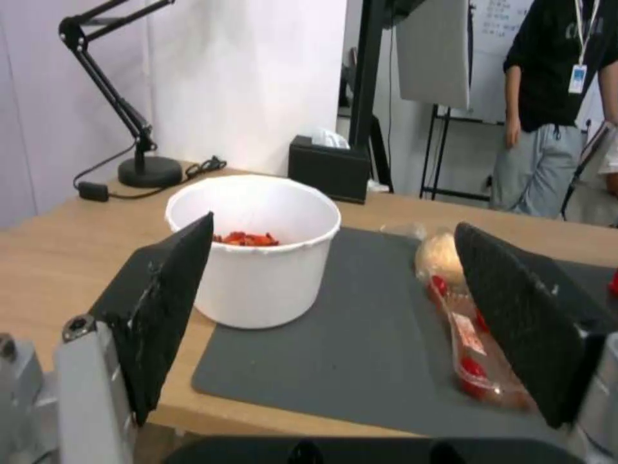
<question>Which has the larger depth value, pixel (553,208) or pixel (503,391)?</question>
<answer>pixel (553,208)</answer>
<question>What's the depth of pixel (553,228) in this frame?</question>
<answer>about 780 mm</answer>
<question>Between pixel (62,26) and pixel (403,67), how much farther out is the latter?</question>
<answer>about 1323 mm</answer>
<question>Can you tell me which is farther away, the bowl located at (254,257) or pixel (534,127)?</question>
<answer>pixel (534,127)</answer>
